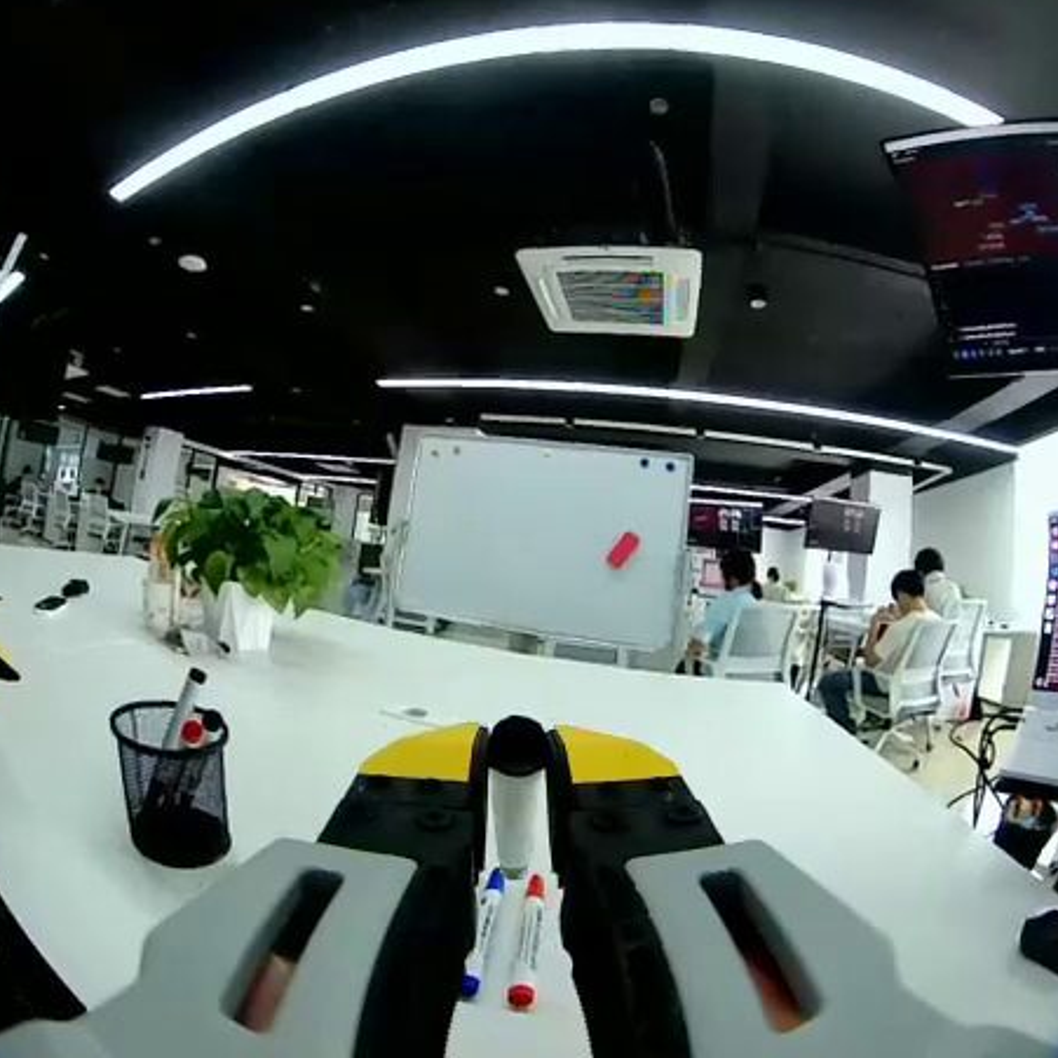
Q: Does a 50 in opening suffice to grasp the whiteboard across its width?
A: yes
